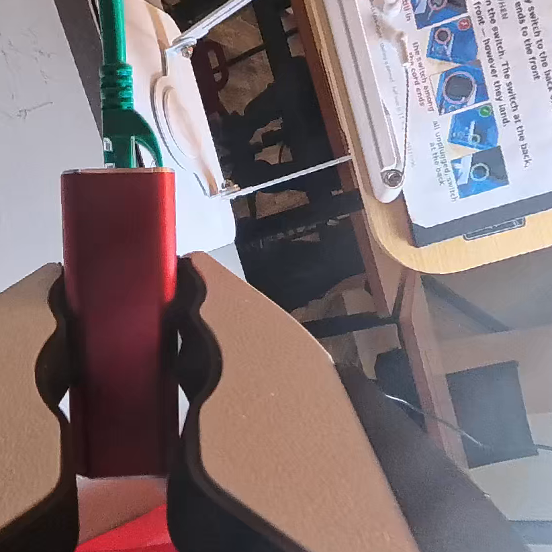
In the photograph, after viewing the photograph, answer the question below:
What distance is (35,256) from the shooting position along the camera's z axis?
26.5 cm

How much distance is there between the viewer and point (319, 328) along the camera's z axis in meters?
2.083

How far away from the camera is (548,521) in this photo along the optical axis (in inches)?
176.51

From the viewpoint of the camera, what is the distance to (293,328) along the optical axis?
0.107m

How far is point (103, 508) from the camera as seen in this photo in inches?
10.71

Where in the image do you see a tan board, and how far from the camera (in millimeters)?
[530, 232], 430 millimeters

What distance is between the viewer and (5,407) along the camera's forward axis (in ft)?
0.247

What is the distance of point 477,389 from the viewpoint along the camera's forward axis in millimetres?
2442
